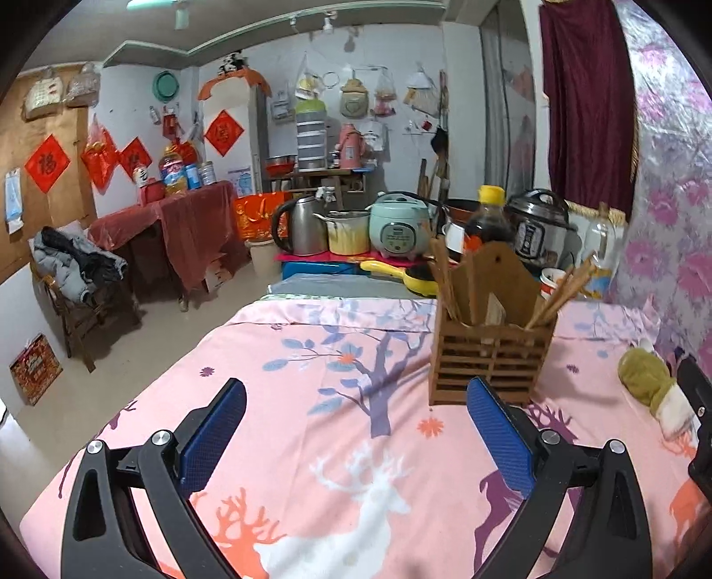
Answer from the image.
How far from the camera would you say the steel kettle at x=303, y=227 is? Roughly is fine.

It's 96 centimeters away.

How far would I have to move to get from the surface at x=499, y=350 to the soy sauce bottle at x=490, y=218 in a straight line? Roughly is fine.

Roughly 16 centimeters in a straight line.

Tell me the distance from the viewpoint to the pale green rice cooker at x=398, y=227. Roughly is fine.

About 84 centimeters.

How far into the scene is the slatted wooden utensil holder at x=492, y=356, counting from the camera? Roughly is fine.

29 centimeters, roughly.

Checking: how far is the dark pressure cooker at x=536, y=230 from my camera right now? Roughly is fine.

Approximately 74 centimeters.

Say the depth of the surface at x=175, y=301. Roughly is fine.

Roughly 175 centimeters from the viewpoint.

